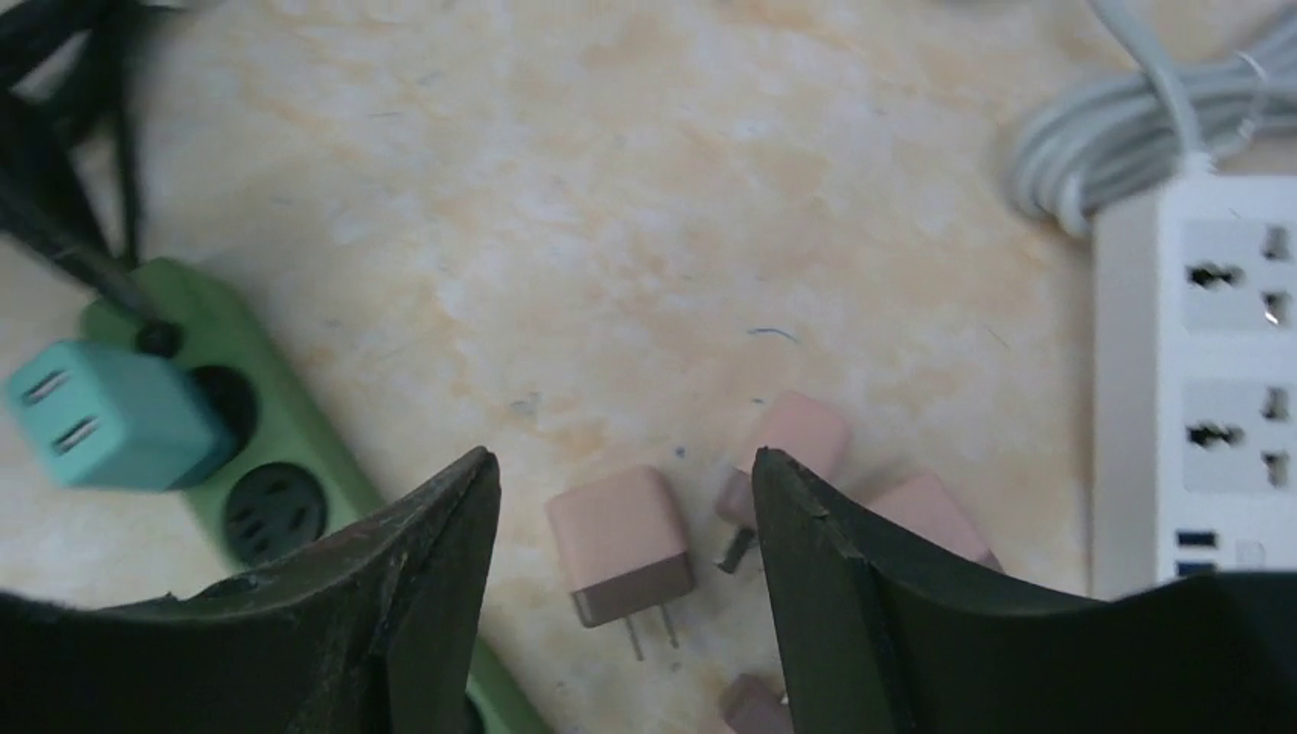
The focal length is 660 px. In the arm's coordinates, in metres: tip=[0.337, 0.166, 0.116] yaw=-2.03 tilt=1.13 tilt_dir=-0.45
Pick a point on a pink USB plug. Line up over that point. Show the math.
Pink USB plug: pixel (614, 519)
Going straight down, the gripper lands at: (639, 491)
Offset right in the picture ~ -0.008 m
Offset up in the picture ~ -0.008 m
Picture right, in the arm's axes = (cos(yaw), sin(yaw)) = (cos(-2.03), sin(-2.03)) = (-0.443, -0.896)
Picture up, in the arm's axes = (-sin(yaw), cos(yaw)) = (0.896, -0.443)
Move = offset right * picture right + offset up * picture up = -0.008 * (-0.443, -0.896) + (-0.008) * (0.896, -0.443) = (-0.004, 0.011) m
Goal = tip + move = (0.337, 0.166) + (-0.004, 0.011) = (0.333, 0.177) m
Distance to move = sqrt((-0.004)**2 + 0.011**2) = 0.012 m
Lined up before the move (within 0.02 m)? 0.012 < 0.02, so yes
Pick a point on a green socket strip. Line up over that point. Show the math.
Green socket strip: pixel (308, 474)
Going straight down, the gripper lands at: (639, 491)
Offset right in the picture ~ -0.112 m
Offset up in the picture ~ 0.006 m
Picture right, in the arm's axes = (cos(yaw), sin(yaw)) = (cos(-2.03), sin(-2.03)) = (-0.443, -0.896)
Picture up, in the arm's axes = (-sin(yaw), cos(yaw)) = (0.896, -0.443)
Move = offset right * picture right + offset up * picture up = -0.112 * (-0.443, -0.896) + 0.006 * (0.896, -0.443) = (0.055, 0.098) m
Goal = tip + move = (0.337, 0.166) + (0.055, 0.098) = (0.392, 0.264) m
Distance to move = sqrt(0.055**2 + 0.098**2) = 0.112 m
Lined up before the move (within 0.02 m)? 0.112 >= 0.02, so no
